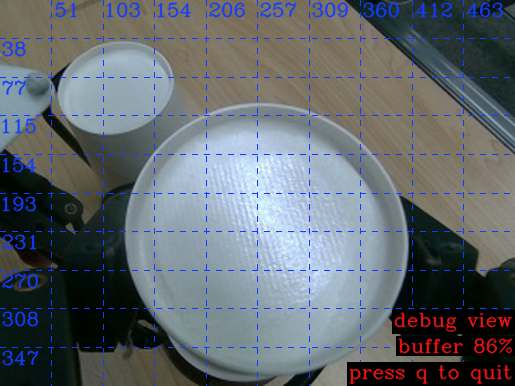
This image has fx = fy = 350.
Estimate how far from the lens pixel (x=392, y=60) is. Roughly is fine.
37cm

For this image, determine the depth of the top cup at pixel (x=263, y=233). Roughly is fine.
8cm

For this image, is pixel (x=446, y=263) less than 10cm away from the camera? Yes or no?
yes

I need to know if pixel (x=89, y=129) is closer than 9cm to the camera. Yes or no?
no

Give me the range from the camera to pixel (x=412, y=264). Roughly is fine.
8cm

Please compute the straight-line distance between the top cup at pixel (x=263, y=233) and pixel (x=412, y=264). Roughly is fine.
3cm

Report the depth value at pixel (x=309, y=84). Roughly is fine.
35cm

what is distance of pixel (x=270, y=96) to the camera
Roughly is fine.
34cm

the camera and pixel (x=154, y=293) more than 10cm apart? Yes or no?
no

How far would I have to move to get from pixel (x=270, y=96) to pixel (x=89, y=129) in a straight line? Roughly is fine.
22cm

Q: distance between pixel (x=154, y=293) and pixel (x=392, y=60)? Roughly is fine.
37cm

